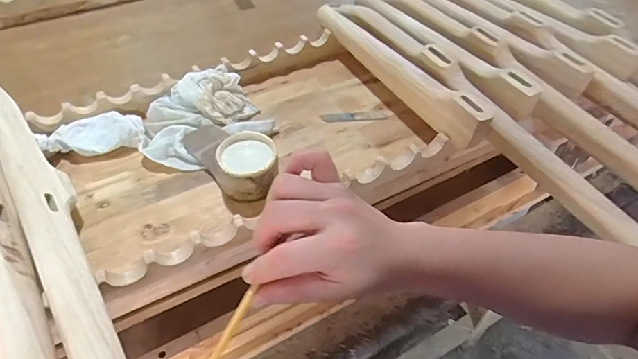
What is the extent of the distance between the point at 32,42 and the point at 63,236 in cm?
63.5

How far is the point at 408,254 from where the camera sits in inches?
11.84

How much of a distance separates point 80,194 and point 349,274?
46.0cm

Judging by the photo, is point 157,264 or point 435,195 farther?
point 435,195

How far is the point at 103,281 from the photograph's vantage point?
0.443 m

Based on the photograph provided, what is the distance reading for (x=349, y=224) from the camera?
0.890 feet

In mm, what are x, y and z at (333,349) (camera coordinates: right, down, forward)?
(22, 252, 634)

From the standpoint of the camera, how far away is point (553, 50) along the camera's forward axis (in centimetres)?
66.0

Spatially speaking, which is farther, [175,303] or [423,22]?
[423,22]

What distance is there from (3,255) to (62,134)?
23.9cm

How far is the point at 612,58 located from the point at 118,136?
0.746 metres

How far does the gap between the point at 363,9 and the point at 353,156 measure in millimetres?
324

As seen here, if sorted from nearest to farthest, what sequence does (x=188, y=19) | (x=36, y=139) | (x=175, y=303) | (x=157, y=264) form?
(x=157, y=264) < (x=175, y=303) < (x=36, y=139) < (x=188, y=19)

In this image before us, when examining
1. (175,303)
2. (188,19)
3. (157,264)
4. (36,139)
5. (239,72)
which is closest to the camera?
(157,264)

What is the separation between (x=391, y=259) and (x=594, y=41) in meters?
0.606

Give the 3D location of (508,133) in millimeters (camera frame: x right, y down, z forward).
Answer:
(247, -60, 558)

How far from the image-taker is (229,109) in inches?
26.64

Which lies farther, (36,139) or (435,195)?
(435,195)

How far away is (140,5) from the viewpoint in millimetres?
962

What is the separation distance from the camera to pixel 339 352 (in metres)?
0.632

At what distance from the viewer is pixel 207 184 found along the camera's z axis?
0.591 m

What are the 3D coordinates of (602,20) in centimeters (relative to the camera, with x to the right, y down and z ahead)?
(46.6, -26.2, 70.4)

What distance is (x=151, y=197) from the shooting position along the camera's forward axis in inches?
22.81
